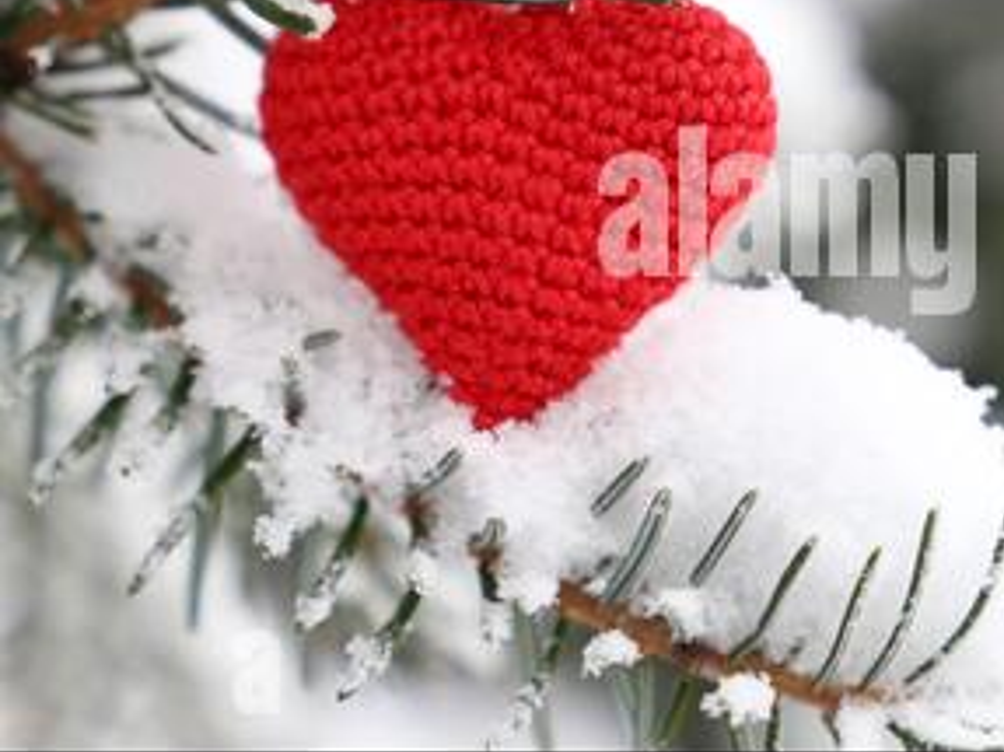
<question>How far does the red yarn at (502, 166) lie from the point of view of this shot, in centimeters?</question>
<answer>34 centimeters</answer>
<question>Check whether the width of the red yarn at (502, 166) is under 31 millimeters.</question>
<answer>no</answer>
